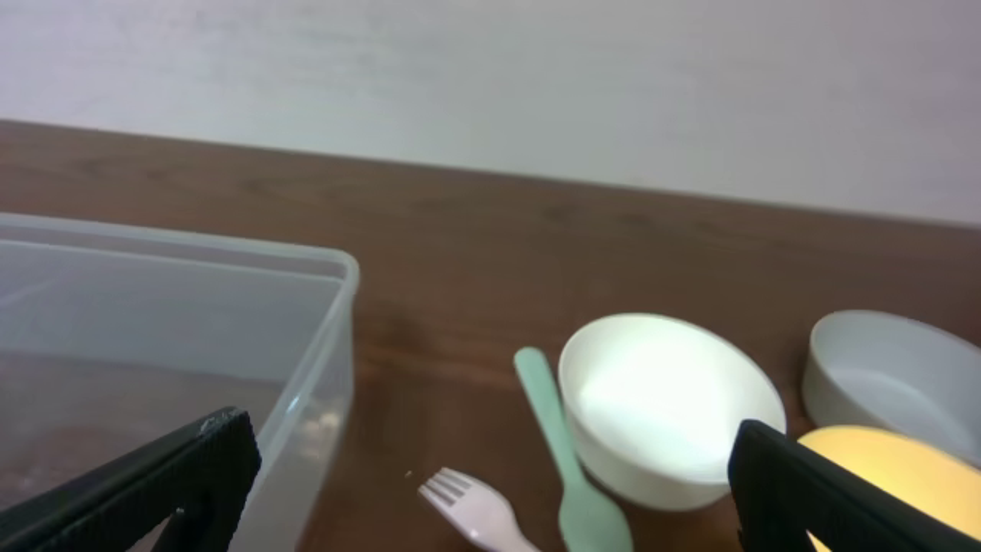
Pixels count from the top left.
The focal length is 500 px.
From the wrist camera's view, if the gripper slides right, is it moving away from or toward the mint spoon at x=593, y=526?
toward
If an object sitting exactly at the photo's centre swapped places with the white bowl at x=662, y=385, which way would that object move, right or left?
right
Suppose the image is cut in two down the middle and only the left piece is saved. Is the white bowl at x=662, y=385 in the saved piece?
no
